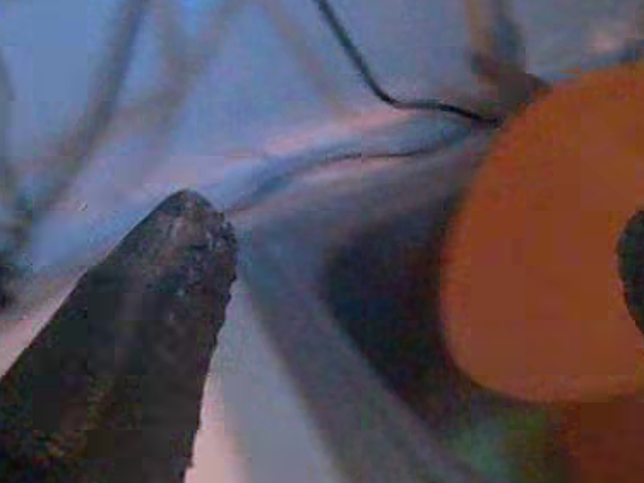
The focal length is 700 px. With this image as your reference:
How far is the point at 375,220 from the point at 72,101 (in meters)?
0.23

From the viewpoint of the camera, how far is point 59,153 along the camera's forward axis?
1.625ft

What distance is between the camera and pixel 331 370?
1.061 feet

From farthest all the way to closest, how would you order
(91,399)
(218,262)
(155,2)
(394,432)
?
(155,2) → (394,432) → (218,262) → (91,399)

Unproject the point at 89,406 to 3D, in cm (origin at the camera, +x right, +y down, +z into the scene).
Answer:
(-2.0, 1.5, 6.4)

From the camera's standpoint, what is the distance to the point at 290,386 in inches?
12.51

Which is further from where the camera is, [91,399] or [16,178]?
[16,178]

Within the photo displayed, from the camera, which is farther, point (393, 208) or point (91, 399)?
point (393, 208)

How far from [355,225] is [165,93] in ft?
0.56

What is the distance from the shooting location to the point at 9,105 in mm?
473

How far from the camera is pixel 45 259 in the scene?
0.51 meters

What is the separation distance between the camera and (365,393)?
30.3cm

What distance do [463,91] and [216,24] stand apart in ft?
0.70

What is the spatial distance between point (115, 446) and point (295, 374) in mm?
261

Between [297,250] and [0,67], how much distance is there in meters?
0.23

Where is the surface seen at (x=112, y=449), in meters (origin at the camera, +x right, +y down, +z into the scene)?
(-0.019, 0.019, 0.067)

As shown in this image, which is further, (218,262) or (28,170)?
(28,170)

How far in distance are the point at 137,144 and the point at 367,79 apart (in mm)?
186

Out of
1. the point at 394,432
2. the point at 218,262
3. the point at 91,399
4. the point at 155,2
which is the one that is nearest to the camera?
the point at 91,399

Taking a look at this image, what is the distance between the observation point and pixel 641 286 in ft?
0.31

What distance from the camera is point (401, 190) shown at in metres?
0.50

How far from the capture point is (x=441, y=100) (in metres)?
0.57

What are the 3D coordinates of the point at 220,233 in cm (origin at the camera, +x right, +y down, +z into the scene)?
(-1.4, -0.1, 9.8)
